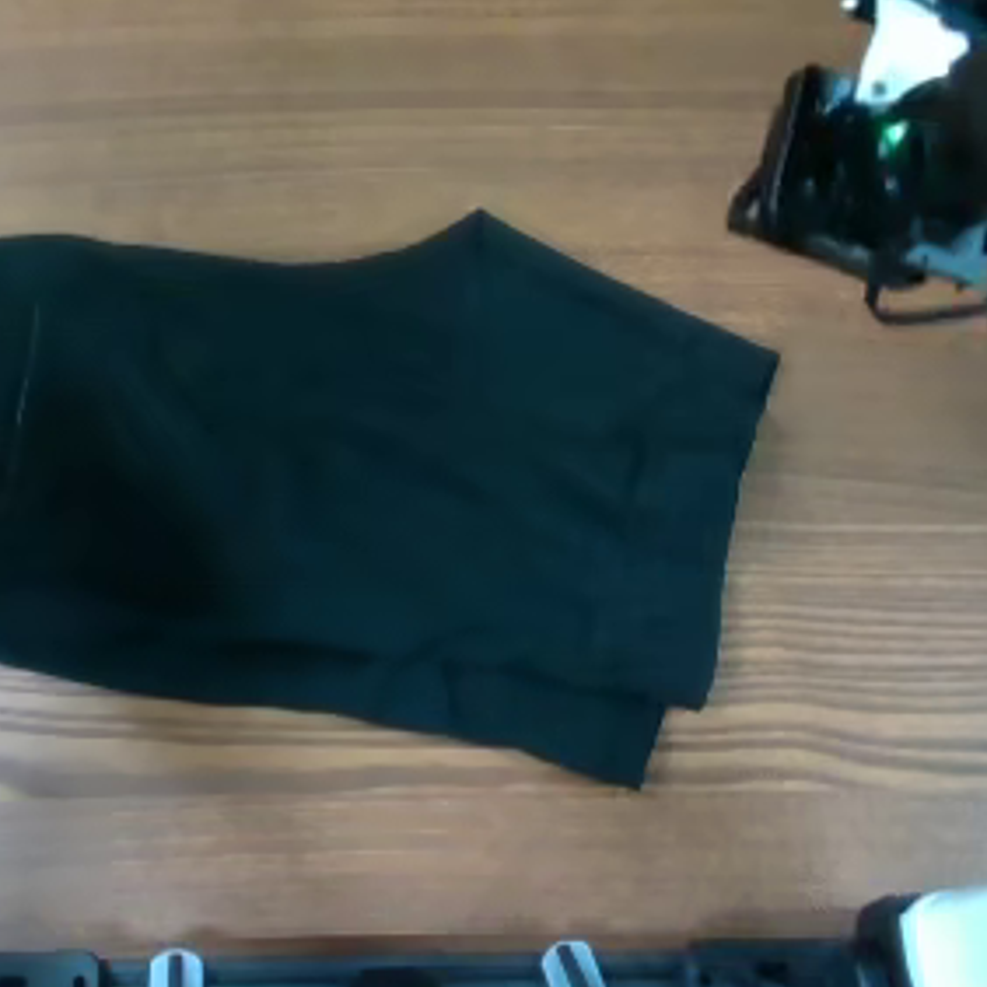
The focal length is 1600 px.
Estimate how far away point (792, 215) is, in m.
0.631
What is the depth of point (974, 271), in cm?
65.4
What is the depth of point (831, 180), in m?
0.638
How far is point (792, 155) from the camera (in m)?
0.633
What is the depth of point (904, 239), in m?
0.632
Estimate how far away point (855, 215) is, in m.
0.636
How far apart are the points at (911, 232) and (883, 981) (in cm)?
32.8
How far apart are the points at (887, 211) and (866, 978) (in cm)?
33.6
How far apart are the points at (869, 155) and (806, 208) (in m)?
0.031
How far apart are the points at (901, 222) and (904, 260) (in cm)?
3.0
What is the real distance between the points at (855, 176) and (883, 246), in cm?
3.4
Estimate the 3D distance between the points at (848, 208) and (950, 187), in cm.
5.8
